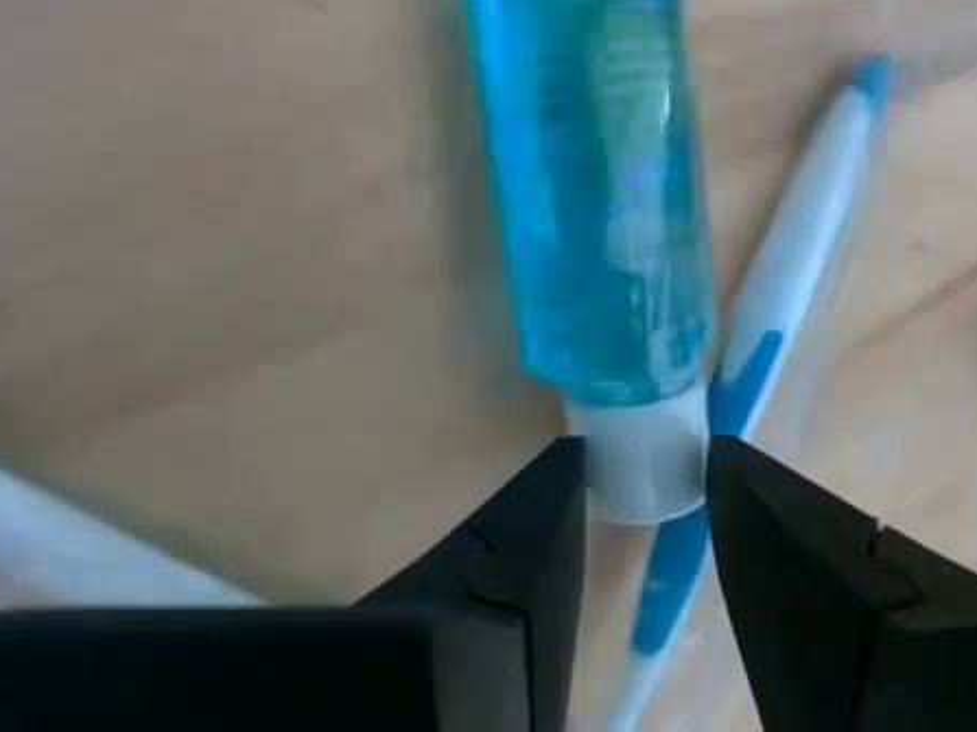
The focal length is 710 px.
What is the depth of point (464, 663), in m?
0.039
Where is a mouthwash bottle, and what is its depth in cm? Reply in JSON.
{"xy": [575, 3], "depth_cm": 9.0}
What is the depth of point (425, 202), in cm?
10.9
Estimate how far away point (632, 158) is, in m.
0.096
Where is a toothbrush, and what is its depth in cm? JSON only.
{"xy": [783, 293], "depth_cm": 14.1}
